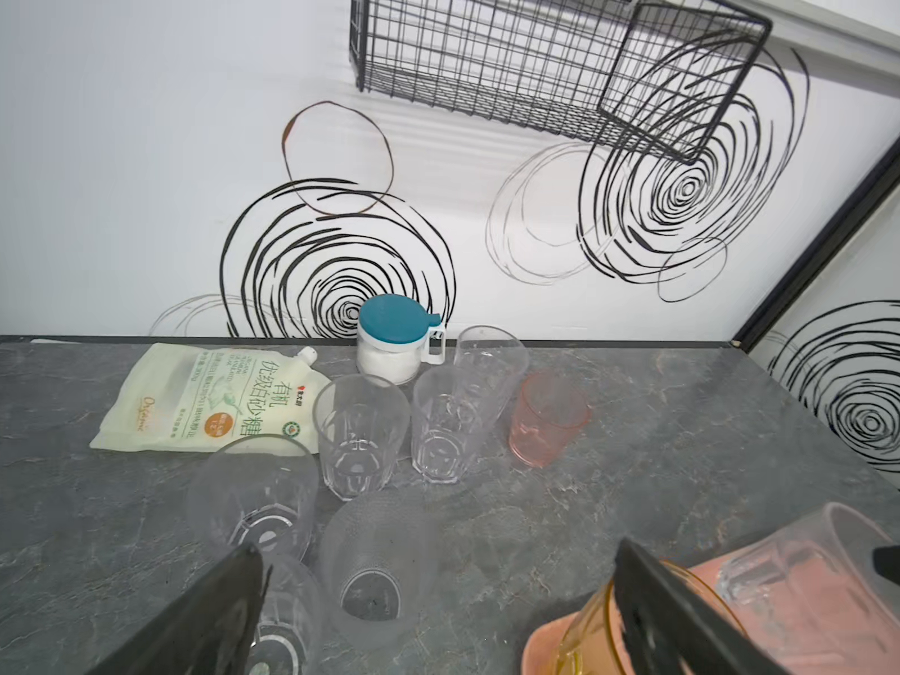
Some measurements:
The teal lid width? Round it. 8 centimetres
what is distance of the teal lid to the camera
Round it. 45 centimetres
